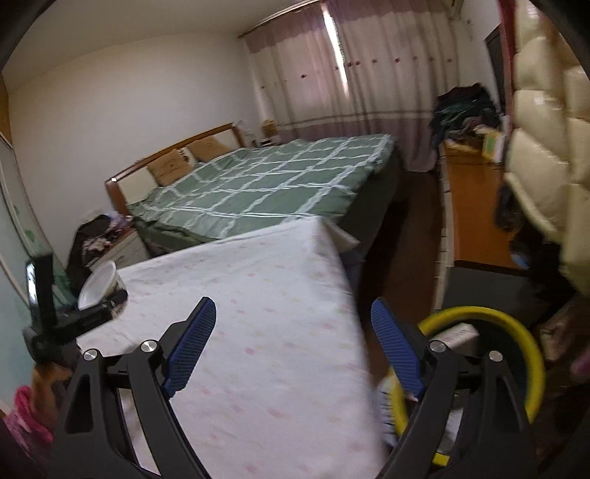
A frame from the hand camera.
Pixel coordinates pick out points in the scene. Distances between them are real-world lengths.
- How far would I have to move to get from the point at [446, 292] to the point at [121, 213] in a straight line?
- 8.6ft
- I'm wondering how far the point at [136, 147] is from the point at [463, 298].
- 9.5ft
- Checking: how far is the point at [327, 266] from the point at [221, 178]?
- 6.0ft
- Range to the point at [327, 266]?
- 1.1ft
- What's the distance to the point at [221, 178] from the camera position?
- 6.3ft
